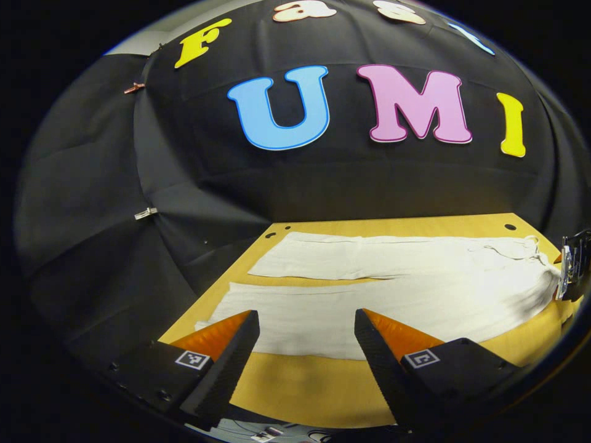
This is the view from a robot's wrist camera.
Q1. Looking at this photo, what's the depth of the spot at (262, 290)?
A1. Maybe 42.8 cm.

Q2. Looking at this photo, what's the depth of the spot at (305, 222)?
A2. Maybe 79.9 cm.

Q3. Looking at this photo, what's the depth of the spot at (422, 221)?
A3. Maybe 60.3 cm.

Q4. Looking at this photo, what's the depth of the spot at (287, 230)?
A4. Maybe 77.2 cm.

Q5. Looking at this photo, what's the depth of the spot at (272, 162)?
A5. Maybe 63.9 cm.

